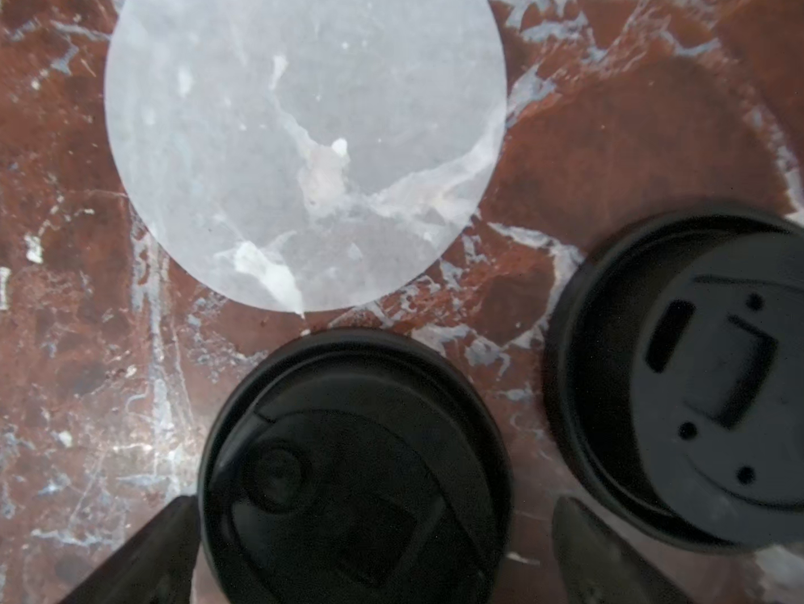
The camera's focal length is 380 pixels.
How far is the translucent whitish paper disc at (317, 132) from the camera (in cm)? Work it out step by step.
Real span ≈ 12.2 cm
Endpoints: (107, 132), (505, 132)
Span in the image = 505 - 107 = 398 px
Distance from the camera = focal length * real span / span in the image = 380 * 12.2 / 398 = 11.6 cm
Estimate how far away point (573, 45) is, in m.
0.114
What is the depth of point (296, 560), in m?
0.101
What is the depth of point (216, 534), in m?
0.104
